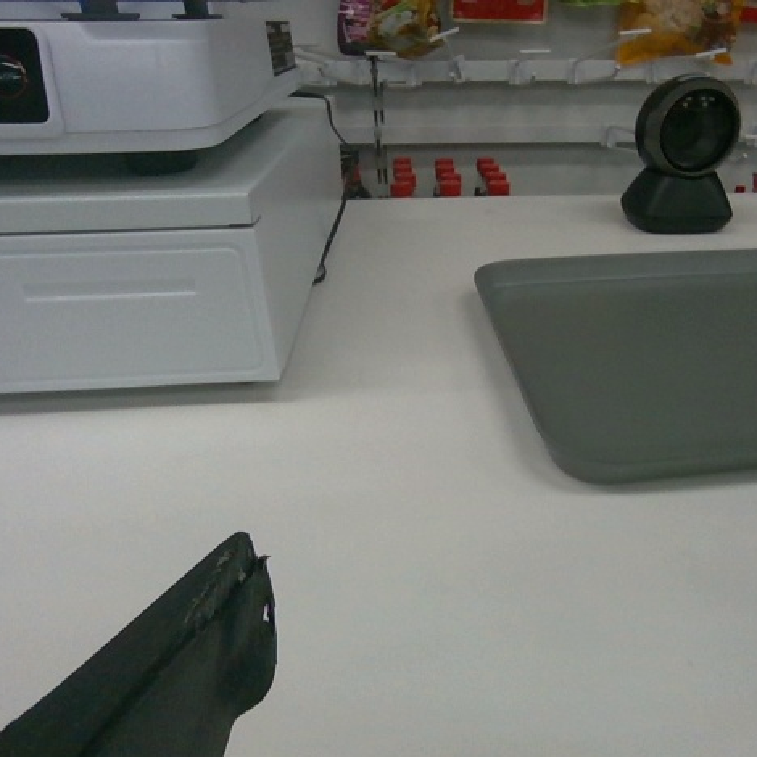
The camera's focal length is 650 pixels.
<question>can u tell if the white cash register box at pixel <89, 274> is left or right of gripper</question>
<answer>left</answer>
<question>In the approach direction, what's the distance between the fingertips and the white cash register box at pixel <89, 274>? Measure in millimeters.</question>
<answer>221 millimeters</answer>
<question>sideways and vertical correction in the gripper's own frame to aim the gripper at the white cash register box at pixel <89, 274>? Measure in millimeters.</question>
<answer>left: 184 millimeters, then down: 35 millimeters</answer>
